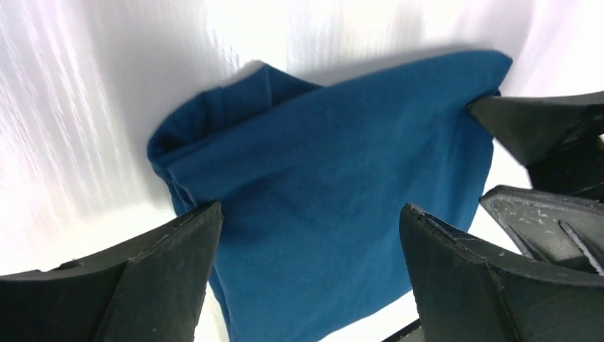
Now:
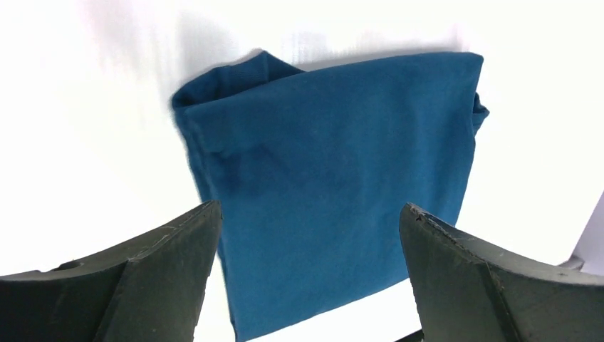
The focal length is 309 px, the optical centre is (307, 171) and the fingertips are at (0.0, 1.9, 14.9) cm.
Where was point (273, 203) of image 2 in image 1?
[277, 247]
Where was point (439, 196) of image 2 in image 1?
[455, 207]
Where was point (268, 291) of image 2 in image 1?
[275, 331]
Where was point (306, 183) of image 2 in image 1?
[317, 218]
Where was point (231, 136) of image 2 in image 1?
[226, 181]
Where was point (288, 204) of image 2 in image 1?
[295, 244]
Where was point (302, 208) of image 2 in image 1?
[311, 245]
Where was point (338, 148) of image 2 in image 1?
[352, 173]
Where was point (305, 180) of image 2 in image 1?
[315, 215]
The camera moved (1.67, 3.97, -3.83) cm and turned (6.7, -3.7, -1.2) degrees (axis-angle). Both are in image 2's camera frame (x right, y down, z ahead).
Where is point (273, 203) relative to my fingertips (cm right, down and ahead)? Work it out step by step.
Same point in image 1: (277, 247)
Lens distortion: small
Without the rotation = (277, 247) rotated by (-6.7, 3.7, 1.2) degrees = (294, 286)
Parallax in y = 286 - 203 = 83 px
Pixels from centre = 286 - 171 = 115 px
Depth = (focal length * move down - pixels from centre * move ahead) / parallax = (309 * 3.97 - 115 * (-3.83)) / 83 = (1226.73 - (-440.45)) / 83 = 1667.18 / 83 = 20.1 cm
Right of the camera = (x - centre x) * depth / focal length = (273 - 307) * 20.1 / 309 = -2.2 cm
Down from the camera = (y - centre y) * depth / focal length = (203 - 171) * 20.1 / 309 = 2.1 cm
From the fingertips = (right, down, depth) - fingertips = (-2.2, 2.1, 20.1) - (0.0, 1.9, 14.9) = (-2.2, 0.2, 5.2) cm
Between the fingers? no
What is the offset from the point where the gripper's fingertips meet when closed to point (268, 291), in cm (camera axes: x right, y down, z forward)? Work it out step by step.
Same point in image 1: (275, 331)
Lens distortion: small
Without the rotation = (275, 331) rotated by (-6.7, 3.7, 1.2) degrees = (290, 378)
Parallax in y = 378 - 291 = 87 px
Pixels from centre = 378 - 171 = 207 px
Depth = (focal length * move down - pixels from centre * move ahead) / parallax = (309 * 3.97 - 207 * (-3.83)) / 87 = (1226.73 - (-792.81)) / 87 = 2019.54 / 87 = 23.2 cm
Right of the camera = (x - centre x) * depth / focal length = (268 - 307) * 23.2 / 309 = -2.9 cm
Down from the camera = (y - centre y) * depth / focal length = (291 - 171) * 23.2 / 309 = 9.0 cm
From the fingertips = (right, down, depth) - fingertips = (-2.9, 9.0, 23.2) - (0.0, 1.9, 14.9) = (-2.9, 7.1, 8.3) cm
Between the fingers? no
